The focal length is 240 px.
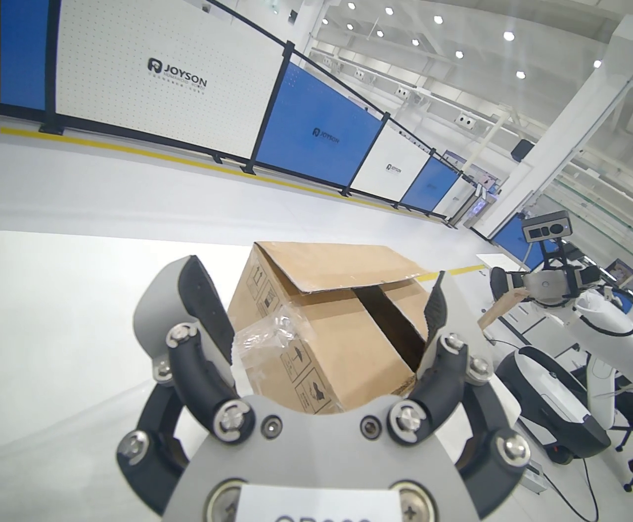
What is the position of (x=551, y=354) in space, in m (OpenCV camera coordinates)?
(2.181, 0.888, 2.094)

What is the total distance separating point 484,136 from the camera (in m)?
5.38

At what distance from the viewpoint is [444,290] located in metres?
0.11

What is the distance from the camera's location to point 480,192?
4.61 m

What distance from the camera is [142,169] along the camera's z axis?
1604 millimetres

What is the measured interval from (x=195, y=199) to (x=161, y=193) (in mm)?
205

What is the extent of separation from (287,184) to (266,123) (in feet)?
2.05

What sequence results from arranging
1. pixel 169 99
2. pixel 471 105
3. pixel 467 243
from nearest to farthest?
pixel 169 99
pixel 467 243
pixel 471 105

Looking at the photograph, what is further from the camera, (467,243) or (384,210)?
(467,243)

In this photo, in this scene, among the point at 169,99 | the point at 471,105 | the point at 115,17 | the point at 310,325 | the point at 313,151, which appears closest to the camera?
the point at 310,325

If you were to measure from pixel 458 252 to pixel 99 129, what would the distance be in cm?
460.2

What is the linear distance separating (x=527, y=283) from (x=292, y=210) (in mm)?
2013

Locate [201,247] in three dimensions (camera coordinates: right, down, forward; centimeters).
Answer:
(-24.7, -2.8, 48.1)

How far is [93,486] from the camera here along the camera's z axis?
0.19 metres

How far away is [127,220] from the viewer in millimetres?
1241

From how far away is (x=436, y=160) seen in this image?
358.5cm

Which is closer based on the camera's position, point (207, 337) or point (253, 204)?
point (207, 337)

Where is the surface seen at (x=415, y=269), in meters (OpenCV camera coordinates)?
(0.174, 0.016, 0.439)

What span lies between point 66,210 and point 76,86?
991 mm

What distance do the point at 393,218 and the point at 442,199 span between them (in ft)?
5.20

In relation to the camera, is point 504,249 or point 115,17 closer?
point 115,17

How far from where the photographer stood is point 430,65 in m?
5.63

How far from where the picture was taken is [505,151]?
16.768 ft
